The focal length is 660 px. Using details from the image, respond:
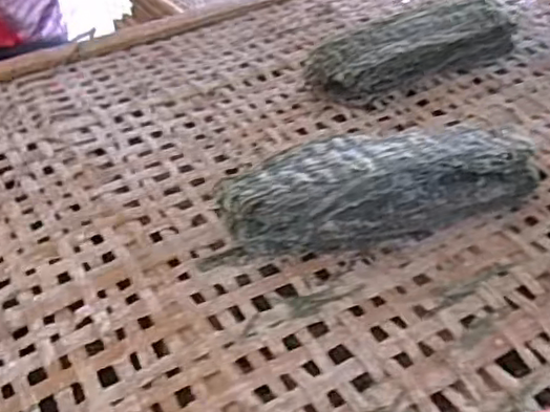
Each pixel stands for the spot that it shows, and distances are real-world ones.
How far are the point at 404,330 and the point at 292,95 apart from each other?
29.5 centimetres

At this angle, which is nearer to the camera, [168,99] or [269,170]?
[269,170]

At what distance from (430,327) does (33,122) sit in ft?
1.320

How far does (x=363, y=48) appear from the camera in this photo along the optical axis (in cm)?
60.1

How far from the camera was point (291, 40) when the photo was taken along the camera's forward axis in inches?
28.77

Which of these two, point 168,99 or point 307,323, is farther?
point 168,99

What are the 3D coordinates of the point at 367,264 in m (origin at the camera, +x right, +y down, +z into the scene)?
(0.064, 0.040, 0.459)

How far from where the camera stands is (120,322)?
413mm

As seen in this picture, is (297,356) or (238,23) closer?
(297,356)

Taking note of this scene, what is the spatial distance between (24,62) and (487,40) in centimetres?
49.0

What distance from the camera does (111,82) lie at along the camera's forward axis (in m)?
0.665

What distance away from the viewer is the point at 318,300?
43.2 cm

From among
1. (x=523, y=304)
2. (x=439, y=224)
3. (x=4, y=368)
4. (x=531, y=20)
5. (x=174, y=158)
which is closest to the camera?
(x=4, y=368)

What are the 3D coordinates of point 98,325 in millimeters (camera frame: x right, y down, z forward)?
(-111, 75, 412)

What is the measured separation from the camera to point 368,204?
47.0 cm

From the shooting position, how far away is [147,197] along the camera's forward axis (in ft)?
1.661

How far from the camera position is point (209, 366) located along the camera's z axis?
0.389 m

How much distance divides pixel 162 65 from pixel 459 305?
415 mm

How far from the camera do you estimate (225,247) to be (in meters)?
0.464

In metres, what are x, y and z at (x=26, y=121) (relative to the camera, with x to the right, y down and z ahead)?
(-0.232, -0.079, 0.603)

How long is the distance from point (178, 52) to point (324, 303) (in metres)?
0.398

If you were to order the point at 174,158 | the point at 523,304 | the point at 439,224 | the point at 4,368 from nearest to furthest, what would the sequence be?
the point at 4,368, the point at 523,304, the point at 439,224, the point at 174,158

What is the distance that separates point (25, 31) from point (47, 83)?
0.702ft
